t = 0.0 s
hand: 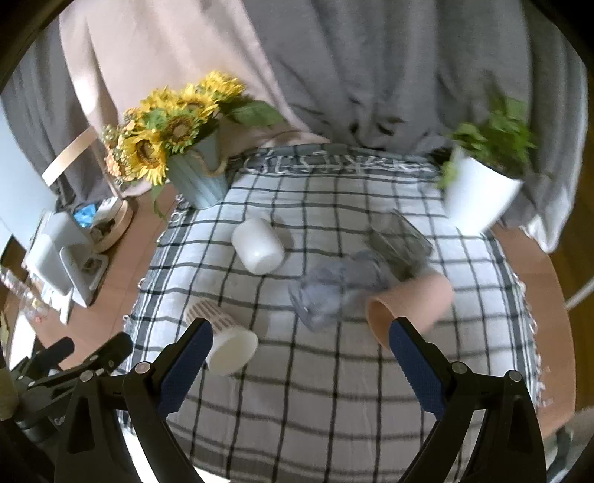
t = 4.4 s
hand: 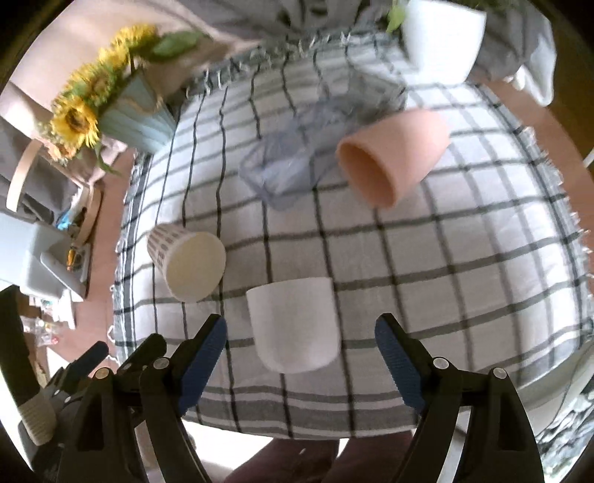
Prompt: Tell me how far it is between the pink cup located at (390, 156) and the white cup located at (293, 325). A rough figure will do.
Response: Around 139 mm.

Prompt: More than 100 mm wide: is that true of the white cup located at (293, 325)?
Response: No.

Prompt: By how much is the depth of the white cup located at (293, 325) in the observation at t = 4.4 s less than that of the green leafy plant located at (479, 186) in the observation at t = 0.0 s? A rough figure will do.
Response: 121 mm.

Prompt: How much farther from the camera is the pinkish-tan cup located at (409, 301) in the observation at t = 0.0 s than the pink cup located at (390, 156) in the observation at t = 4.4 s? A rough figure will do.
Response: 81 mm.

